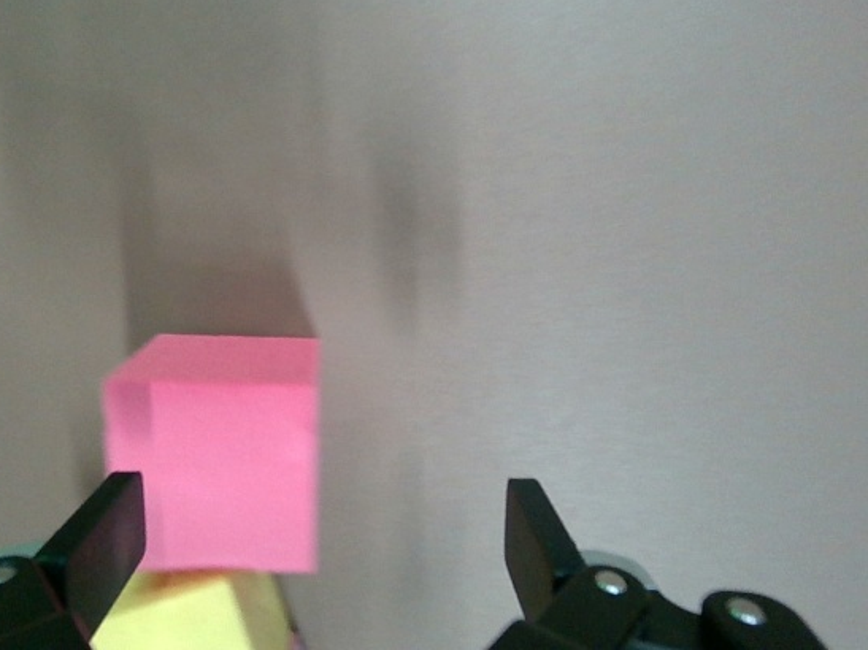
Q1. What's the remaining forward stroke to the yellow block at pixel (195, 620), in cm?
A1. 1.6 cm

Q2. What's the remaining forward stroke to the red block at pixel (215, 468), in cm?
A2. 1.0 cm

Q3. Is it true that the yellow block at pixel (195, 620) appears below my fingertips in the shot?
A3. Yes

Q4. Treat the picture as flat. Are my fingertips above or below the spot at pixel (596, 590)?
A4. Above

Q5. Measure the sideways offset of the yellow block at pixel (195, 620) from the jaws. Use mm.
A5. Left 41 mm

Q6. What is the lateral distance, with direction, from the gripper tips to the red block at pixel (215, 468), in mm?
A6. Left 32 mm

